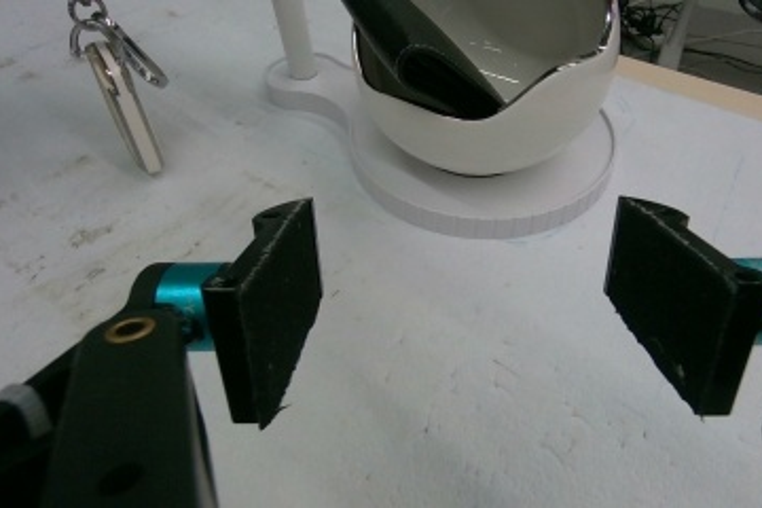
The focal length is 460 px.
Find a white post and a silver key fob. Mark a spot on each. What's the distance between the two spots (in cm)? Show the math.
White post: at (295, 28), depth ≈ 30.7 cm
Silver key fob: at (115, 79), depth ≈ 24.2 cm
Gap across the image ≈ 9.6 cm
Depth gap = 30.7 - 24.2 = 6.5 cm
Total distance = √(gap across the image² + depth gap²) = √(9.6² + 6.5²) = 11.6 cm
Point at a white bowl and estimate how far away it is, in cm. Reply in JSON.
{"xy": [540, 47], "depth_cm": 28.0}
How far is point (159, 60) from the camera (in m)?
0.380
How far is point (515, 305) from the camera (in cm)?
22.2
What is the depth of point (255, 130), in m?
0.315
